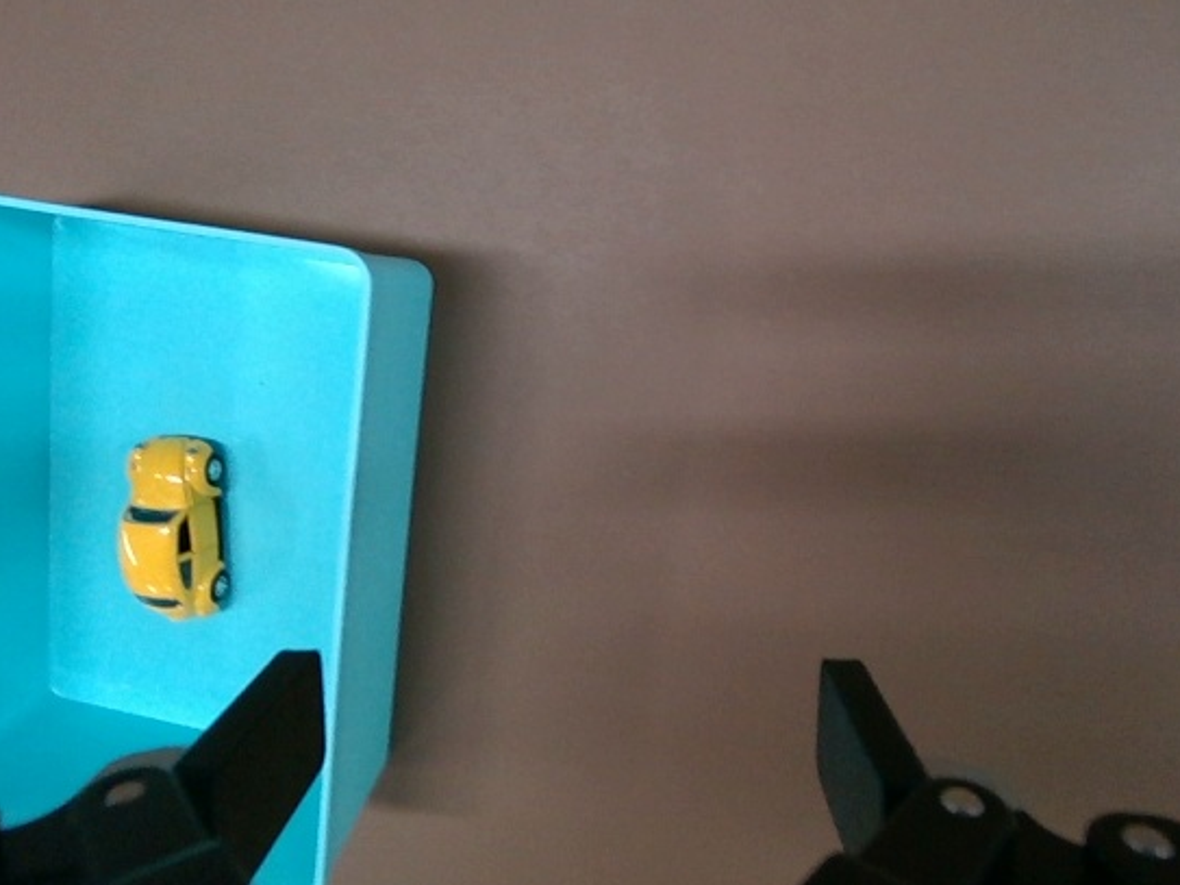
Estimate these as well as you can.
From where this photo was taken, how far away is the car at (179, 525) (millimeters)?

approx. 454 mm

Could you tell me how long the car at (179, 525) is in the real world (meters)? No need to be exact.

approx. 0.10 m

